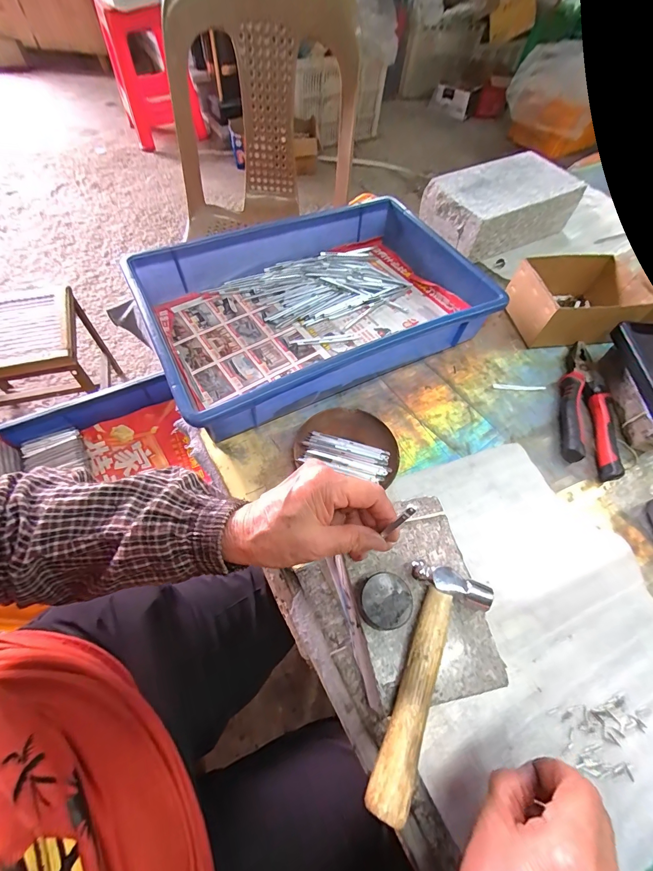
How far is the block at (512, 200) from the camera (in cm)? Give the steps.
Opposite edges: (430, 228), (585, 184)
True size parallel to the image plane ≈ 28.9 cm
Apparent size = √((585 - 430)² + (228 - 184)²) = 161 px
Focal length ≈ 350 px
Depth = focal length × true size / apparent size = 350 × 28.9 / 161 = 62.8 cm
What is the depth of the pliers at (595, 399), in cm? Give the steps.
Opposite edges: (575, 343), (604, 482)
True size parallel to the image plane ≈ 18.4 cm
Apparent size = √((604 - 575)² + (482 - 343)²) = 142 px
Depth = focal length × true size / apparent size = 350 × 18.4 / 142 = 45.4 cm
